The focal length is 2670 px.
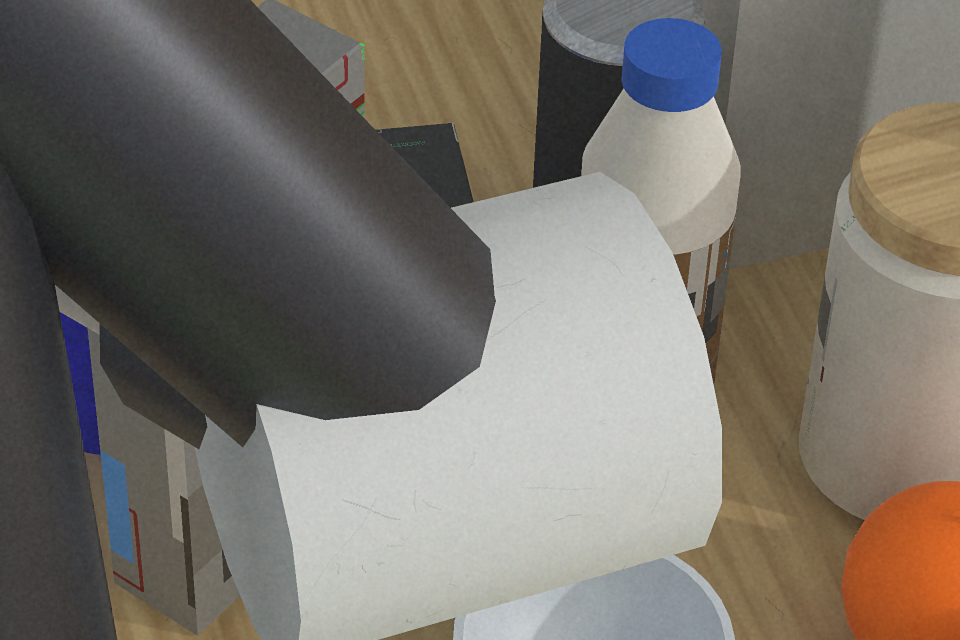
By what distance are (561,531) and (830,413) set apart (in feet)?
1.221

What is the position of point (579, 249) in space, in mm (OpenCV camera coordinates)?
(19, -14, 514)

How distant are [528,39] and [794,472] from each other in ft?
0.818

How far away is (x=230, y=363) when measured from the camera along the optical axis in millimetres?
478

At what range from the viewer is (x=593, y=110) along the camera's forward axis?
870mm

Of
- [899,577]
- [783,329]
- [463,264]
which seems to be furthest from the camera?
[783,329]

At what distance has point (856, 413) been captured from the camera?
85.6cm

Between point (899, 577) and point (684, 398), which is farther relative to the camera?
point (899, 577)

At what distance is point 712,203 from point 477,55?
0.248 m

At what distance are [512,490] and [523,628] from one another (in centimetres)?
34.7

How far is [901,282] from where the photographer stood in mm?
810

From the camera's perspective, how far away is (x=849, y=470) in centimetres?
87.4

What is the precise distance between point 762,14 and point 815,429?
0.140 m

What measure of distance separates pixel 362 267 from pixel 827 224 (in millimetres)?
525

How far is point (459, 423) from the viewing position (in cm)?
49.5

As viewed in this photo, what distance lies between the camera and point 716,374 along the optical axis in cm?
93.9

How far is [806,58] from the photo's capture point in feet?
3.009

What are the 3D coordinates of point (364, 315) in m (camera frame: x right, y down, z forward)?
(-0.021, -0.001, 0.480)

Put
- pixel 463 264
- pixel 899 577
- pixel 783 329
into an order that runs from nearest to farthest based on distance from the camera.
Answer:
pixel 463 264, pixel 899 577, pixel 783 329

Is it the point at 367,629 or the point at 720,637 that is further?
the point at 720,637

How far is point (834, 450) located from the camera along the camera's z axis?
34.45 inches

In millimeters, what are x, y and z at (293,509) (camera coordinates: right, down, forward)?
(-34, 35, 487)
